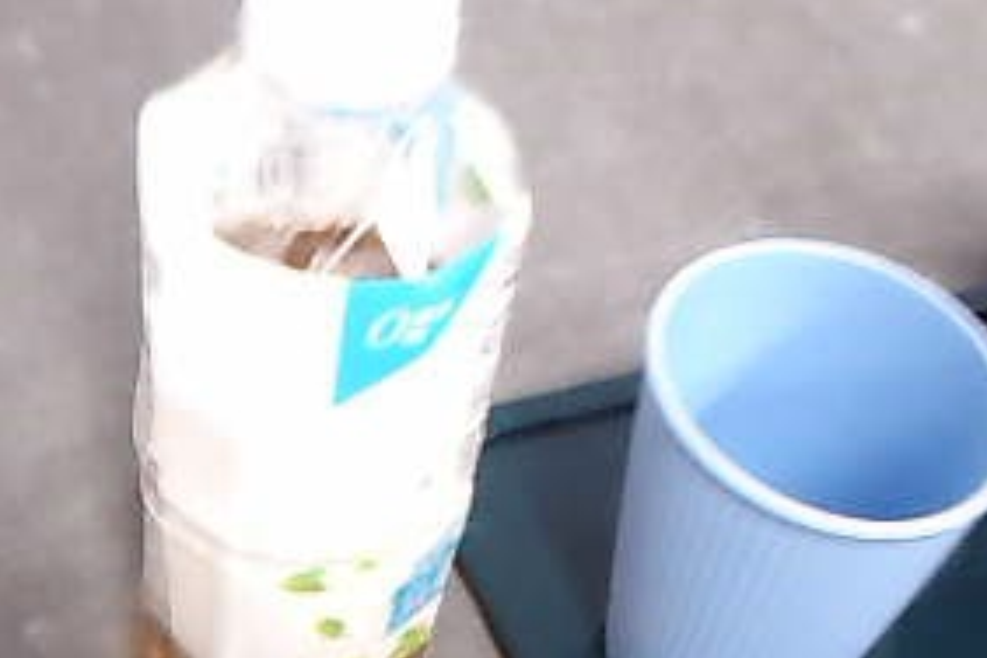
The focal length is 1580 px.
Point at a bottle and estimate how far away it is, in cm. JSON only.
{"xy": [330, 187], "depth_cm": 24.7}
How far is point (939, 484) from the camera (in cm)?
35.7
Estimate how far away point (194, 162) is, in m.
0.249
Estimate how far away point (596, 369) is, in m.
0.474
